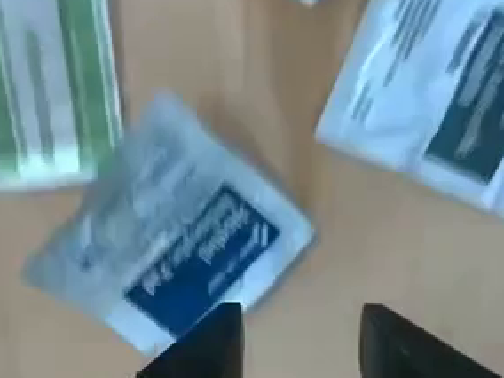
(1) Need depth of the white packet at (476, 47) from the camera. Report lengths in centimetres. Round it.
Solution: 14 cm.
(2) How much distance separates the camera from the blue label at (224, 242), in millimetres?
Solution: 138 mm.
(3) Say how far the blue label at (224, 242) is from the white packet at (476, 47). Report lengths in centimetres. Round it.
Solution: 8 cm.
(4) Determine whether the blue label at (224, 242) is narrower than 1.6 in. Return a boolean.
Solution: True
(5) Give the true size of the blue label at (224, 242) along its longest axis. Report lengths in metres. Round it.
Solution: 0.04 m.
